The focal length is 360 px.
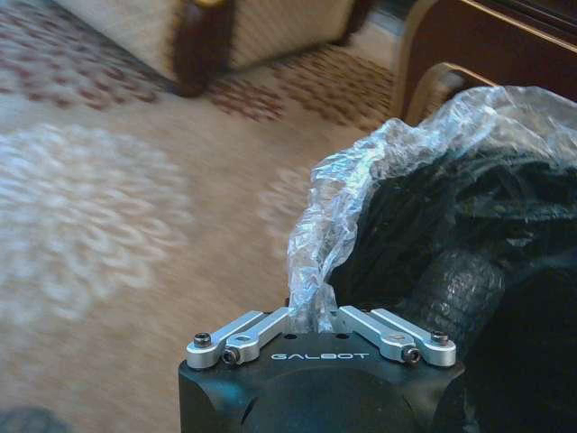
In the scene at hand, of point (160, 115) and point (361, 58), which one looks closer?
point (160, 115)

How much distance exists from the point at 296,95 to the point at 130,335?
83.7 centimetres

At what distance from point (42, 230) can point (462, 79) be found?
764 millimetres

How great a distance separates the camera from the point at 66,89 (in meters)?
0.818

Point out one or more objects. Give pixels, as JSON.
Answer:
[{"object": "trash bin", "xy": [451, 225]}]

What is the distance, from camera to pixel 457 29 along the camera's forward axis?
602mm

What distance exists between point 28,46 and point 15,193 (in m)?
0.534

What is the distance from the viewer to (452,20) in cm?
60.1

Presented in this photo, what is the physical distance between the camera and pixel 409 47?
665 mm

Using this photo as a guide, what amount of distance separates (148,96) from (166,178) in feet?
1.000

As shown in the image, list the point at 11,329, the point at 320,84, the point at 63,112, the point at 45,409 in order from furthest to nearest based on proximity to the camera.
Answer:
the point at 320,84
the point at 63,112
the point at 11,329
the point at 45,409

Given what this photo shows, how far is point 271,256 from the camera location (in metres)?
0.646

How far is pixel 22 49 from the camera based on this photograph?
0.877 metres

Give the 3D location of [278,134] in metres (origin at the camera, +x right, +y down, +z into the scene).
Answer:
(-0.035, -0.226, 0.915)

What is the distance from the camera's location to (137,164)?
2.356ft

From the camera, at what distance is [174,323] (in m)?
0.522

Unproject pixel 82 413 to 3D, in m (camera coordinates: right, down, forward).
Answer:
(-0.250, 0.228, 0.421)

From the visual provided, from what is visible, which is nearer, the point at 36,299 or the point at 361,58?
the point at 36,299
